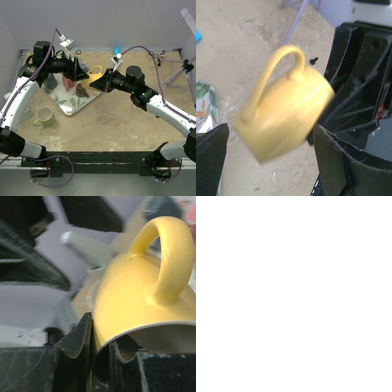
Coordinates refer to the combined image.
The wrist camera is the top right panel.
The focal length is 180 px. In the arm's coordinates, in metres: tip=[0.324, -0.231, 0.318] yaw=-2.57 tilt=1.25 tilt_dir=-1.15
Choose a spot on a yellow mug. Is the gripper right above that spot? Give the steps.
Yellow mug: at (284, 118)
Spot straight below the gripper: (258, 133)
Error right in the picture ≈ 0.019 m
Error up in the picture ≈ 0.014 m
Picture right, in the arm's axes = (cos(yaw), sin(yaw)) = (cos(-2.57), sin(-2.57)) = (-0.841, -0.541)
Picture up, in the arm's axes = (-sin(yaw), cos(yaw)) = (0.541, -0.841)
Move = error right · picture right + error up · picture up = 0.019 · (-0.841, -0.541) + 0.014 · (0.541, -0.841) = (-0.008, -0.022) m
Target = tip + move = (0.324, -0.231) + (-0.008, -0.022) = (0.316, -0.253) m
Distance to move = √((-0.008)² + (-0.022)²) = 0.023 m
Lined up (within 0.02 m)? 0.023 ≥ 0.02, so no
